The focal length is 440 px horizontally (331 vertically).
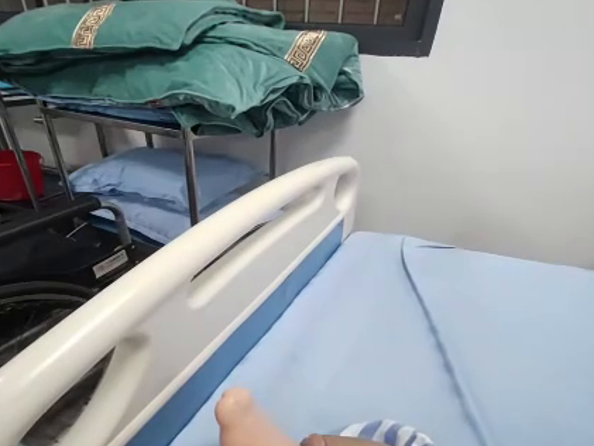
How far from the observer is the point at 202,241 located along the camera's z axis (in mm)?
409

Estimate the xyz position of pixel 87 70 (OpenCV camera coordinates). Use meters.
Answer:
(-0.519, -0.497, 1.109)

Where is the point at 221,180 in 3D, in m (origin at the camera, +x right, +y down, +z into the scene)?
(-0.229, -0.167, 1.335)

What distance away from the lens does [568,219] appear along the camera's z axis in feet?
4.768

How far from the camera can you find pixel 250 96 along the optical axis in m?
0.923

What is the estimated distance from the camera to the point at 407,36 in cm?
117.6

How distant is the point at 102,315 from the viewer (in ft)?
1.026

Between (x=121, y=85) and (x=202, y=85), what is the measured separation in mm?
319

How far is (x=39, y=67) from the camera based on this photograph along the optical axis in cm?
112.6

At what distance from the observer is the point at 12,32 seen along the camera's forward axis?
42.73 inches

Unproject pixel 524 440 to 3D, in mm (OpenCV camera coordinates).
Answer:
(259, 328, 482)

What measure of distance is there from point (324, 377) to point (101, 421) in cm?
28.2

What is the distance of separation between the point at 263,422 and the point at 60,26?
1.146 m

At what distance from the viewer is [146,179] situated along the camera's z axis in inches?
52.60

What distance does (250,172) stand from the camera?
1.451 metres

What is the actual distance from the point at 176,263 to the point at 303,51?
0.846m
